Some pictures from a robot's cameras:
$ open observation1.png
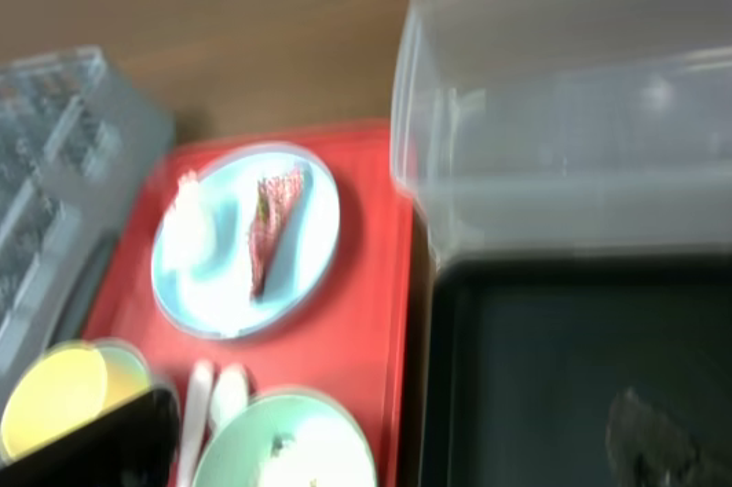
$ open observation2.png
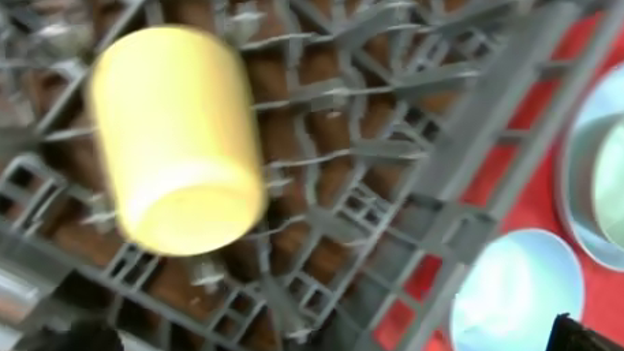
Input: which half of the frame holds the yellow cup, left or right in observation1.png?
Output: Left.
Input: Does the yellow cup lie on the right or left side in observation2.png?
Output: Left.
